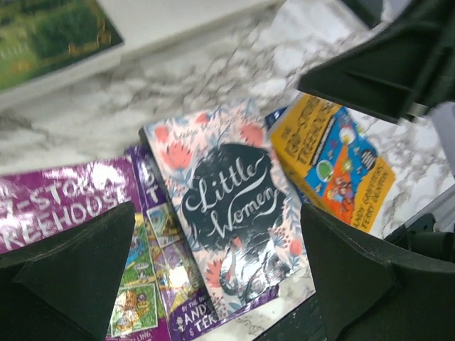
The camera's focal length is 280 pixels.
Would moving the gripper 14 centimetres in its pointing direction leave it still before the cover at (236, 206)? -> no
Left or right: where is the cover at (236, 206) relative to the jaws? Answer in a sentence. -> In the photo, the cover at (236, 206) is found to the right of the gripper.
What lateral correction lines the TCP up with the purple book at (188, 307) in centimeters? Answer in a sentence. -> The sideways correction needed to align the end effector with the purple book at (188, 307) is 3.3 centimetres left.
